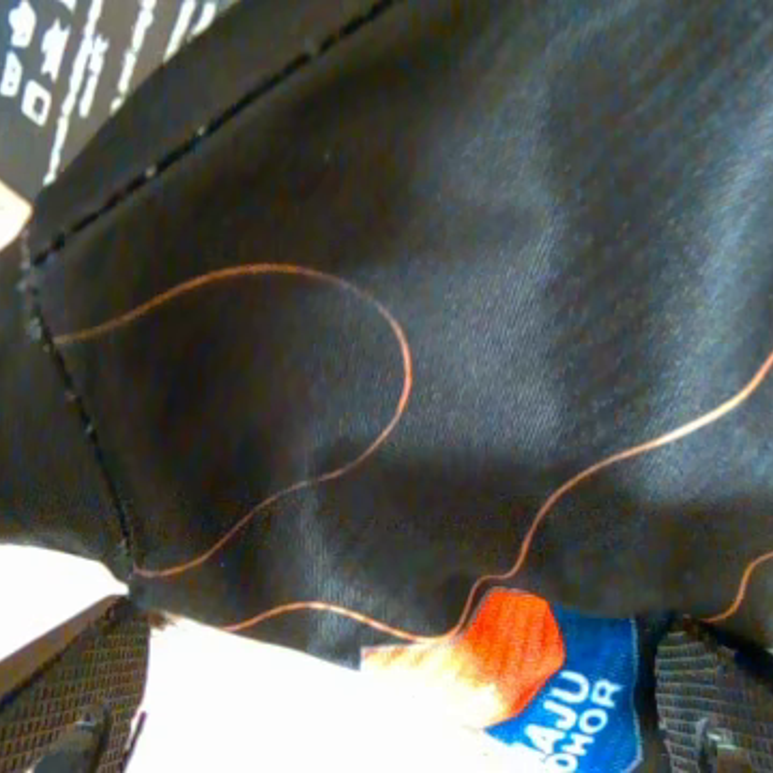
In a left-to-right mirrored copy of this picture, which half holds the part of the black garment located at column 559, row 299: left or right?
left
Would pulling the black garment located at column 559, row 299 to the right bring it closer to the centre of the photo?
no
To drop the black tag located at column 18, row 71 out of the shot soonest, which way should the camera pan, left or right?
right
